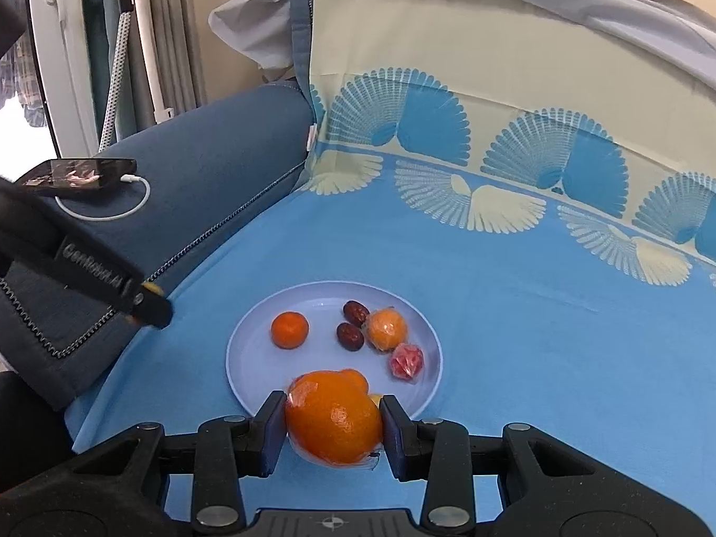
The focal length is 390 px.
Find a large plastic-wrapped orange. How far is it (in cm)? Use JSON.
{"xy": [333, 418], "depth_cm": 12.2}
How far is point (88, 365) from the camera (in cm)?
31.9
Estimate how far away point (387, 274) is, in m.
0.48
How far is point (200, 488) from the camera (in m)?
0.06
